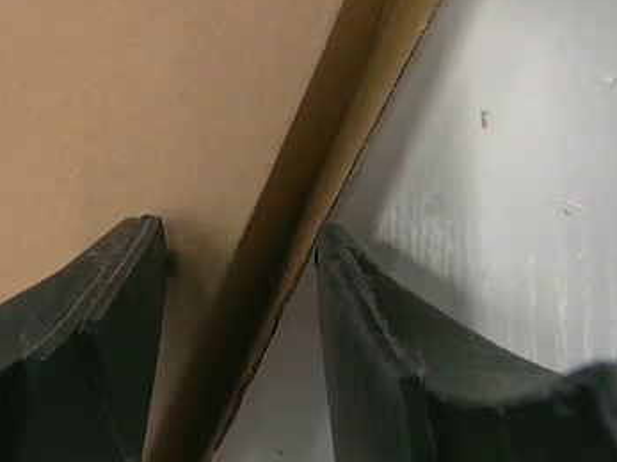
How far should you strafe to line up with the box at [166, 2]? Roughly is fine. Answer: 19 mm left
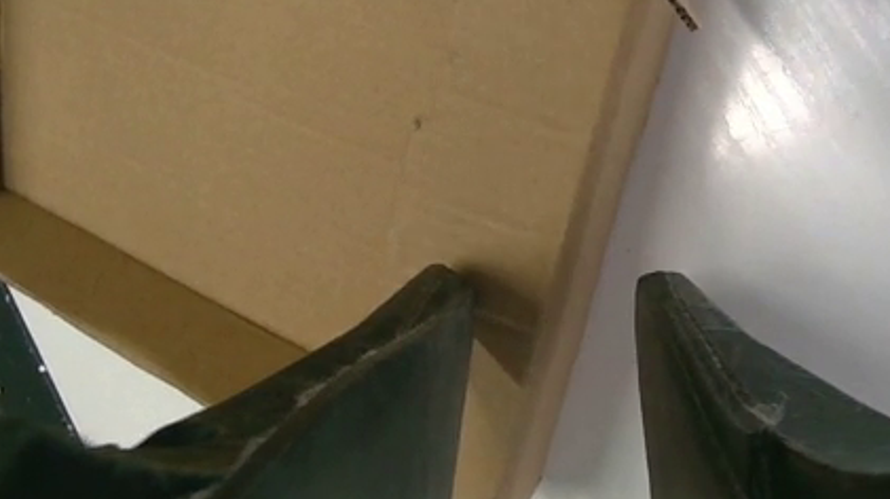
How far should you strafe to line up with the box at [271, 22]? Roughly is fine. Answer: 66 mm left
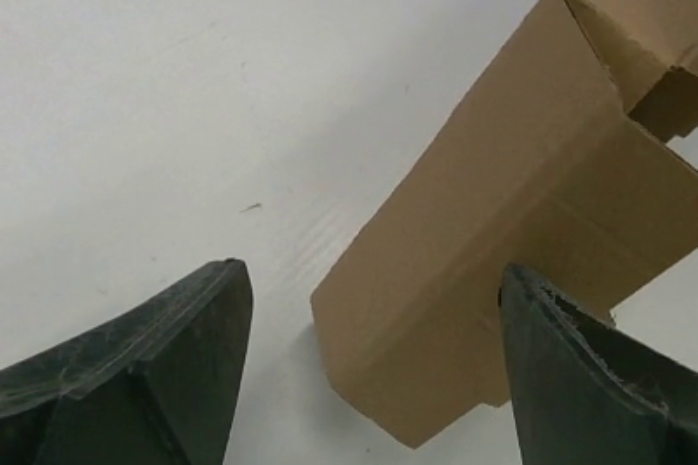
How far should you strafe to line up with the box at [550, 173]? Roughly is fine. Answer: 35 mm right
